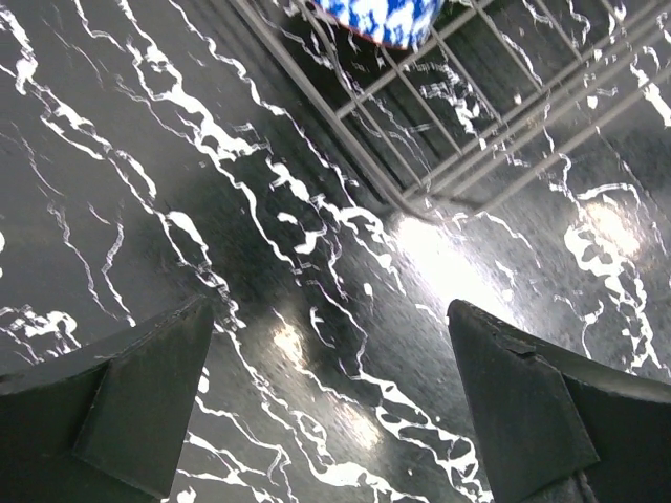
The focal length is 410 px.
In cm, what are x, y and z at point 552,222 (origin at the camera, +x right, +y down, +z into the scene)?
(13.9, -2.1, 26.3)

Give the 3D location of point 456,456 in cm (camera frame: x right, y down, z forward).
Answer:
(7.8, 13.2, 26.6)

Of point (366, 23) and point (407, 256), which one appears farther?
point (407, 256)

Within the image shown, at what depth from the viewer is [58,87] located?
25.5 centimetres

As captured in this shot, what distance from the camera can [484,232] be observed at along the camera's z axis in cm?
26.2

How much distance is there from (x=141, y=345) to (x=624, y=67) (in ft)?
1.048

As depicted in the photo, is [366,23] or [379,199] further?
[379,199]

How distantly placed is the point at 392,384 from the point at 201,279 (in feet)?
0.458

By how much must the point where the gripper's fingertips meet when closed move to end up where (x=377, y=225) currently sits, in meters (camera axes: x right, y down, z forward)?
(0.028, -0.038, 0.112)

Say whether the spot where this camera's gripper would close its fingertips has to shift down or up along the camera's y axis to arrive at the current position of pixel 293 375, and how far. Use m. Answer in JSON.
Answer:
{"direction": "down", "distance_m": 0.058}

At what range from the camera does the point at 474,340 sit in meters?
0.125

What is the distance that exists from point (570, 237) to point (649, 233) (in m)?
0.053

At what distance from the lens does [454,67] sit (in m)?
0.259

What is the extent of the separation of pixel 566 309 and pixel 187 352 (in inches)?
9.52

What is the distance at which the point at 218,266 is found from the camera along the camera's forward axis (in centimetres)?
26.0

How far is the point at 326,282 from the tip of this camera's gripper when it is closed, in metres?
0.112

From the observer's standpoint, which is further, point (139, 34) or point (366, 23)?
point (139, 34)

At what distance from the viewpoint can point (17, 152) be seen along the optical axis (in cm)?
25.5

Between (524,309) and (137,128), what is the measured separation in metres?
0.274

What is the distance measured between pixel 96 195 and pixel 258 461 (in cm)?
19.9

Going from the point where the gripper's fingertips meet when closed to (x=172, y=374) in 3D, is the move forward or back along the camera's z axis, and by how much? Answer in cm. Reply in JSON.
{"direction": "back", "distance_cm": 4.0}

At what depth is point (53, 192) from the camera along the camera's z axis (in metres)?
0.256

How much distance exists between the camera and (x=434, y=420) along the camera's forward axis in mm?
265

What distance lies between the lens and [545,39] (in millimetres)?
260

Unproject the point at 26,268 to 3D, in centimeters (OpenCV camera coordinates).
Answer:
(-19.7, 0.8, 25.7)
